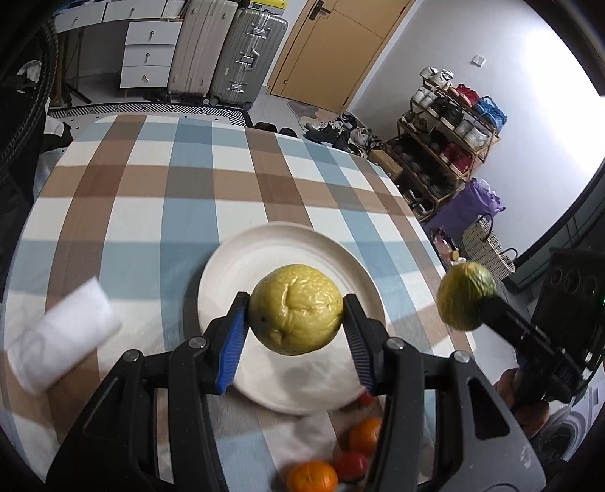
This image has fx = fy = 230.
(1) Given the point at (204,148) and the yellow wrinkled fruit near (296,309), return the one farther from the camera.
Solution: The point at (204,148)
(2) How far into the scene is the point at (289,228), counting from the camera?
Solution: 11.1in
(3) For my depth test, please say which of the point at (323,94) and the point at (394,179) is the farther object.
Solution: The point at (323,94)
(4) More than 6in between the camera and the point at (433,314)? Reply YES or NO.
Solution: YES
